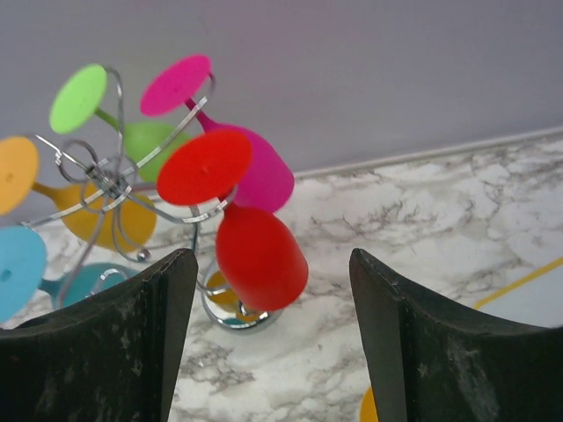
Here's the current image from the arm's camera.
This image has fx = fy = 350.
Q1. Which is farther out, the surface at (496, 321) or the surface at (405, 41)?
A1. surface at (405, 41)

